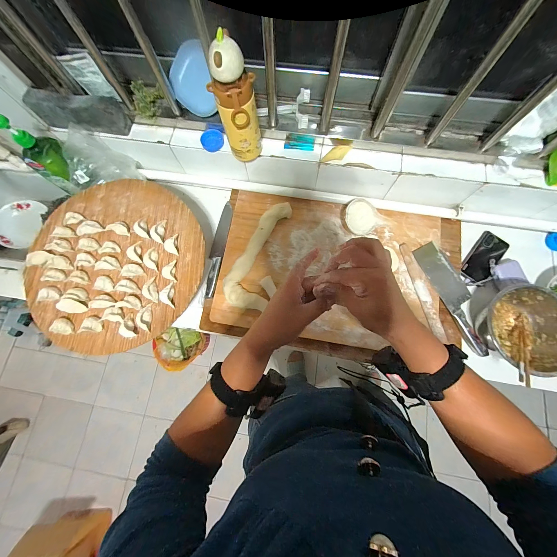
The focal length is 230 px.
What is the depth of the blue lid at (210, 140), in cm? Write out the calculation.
Edge pixels: (212, 128), (212, 153)
True span parallel to the image plane ≈ 6.3 cm
Span in pixels = 153 − 128 = 25 px
Depth = focal length × true span ÷ span in pixels = 230 × 6.3 ÷ 25 = 58.0 cm
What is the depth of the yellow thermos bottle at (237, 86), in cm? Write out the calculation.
Edge pixels: (223, 28), (239, 161)
True span parallel to the image plane ≈ 27.4 cm
Span in pixels = √((239 − 223)² + (161 − 28)²) = 134 px
Depth = focal length × true span ÷ span in pixels = 230 × 27.4 ÷ 134 = 47.0 cm
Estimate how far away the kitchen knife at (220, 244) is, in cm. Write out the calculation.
Edge pixels: (228, 201), (206, 299)
True span parallel to the image plane ≈ 29.4 cm
Span in pixels = √((228 − 206)² + (299 − 201)²) = 100 px
Depth = focal length × true span ÷ span in pixels = 230 × 29.4 ÷ 100 = 67.6 cm
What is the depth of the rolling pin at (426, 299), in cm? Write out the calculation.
Edge pixels: (406, 244), (444, 343)
True span parallel to the image plane ≈ 28.0 cm
Span in pixels = √((444 − 406)² + (343 − 244)²) = 106 px
Depth = focal length × true span ÷ span in pixels = 230 × 28.0 ÷ 106 = 60.8 cm
